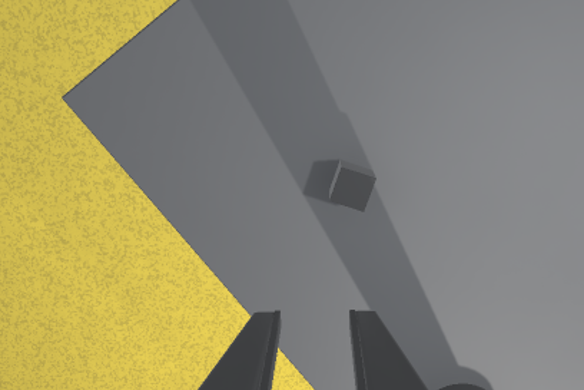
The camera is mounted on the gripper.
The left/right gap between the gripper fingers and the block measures 28 mm right.
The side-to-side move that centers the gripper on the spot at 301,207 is 17 mm left.
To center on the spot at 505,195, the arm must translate right.
